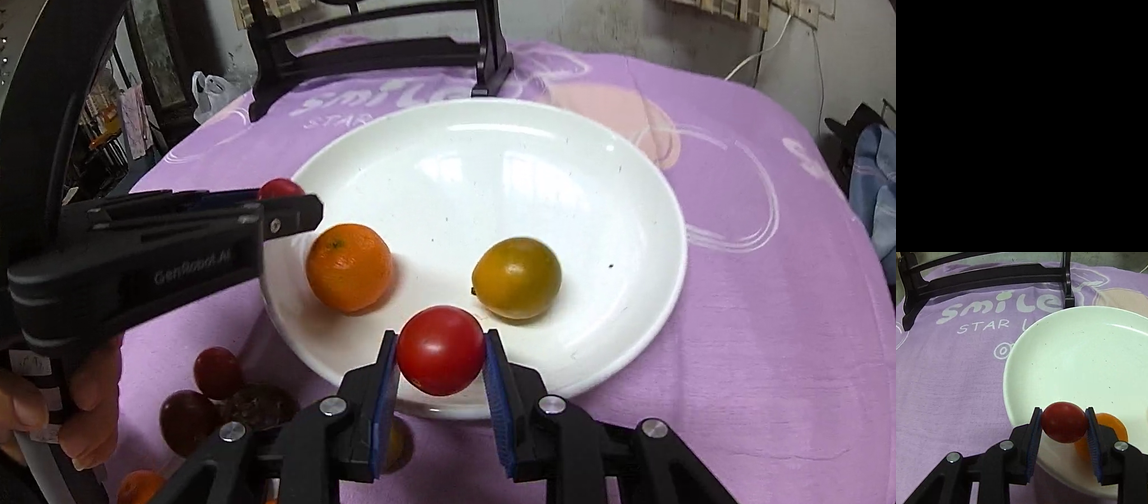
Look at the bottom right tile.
the tomato seen at (1064,426) distance from lens (meters): 0.101
the spot at pixel (940,442) depth (from camera) (meters): 0.172
the spot at pixel (1026,327) distance from lens (meters): 0.256
the spot at pixel (1132,294) camera range (meters): 0.281
the spot at pixel (1108,503) camera depth (meters): 0.118
larger camera distance the spot at pixel (912,403) or the spot at pixel (924,351): spot at pixel (924,351)
viewer distance to the spot at pixel (1072,363) (meters): 0.212
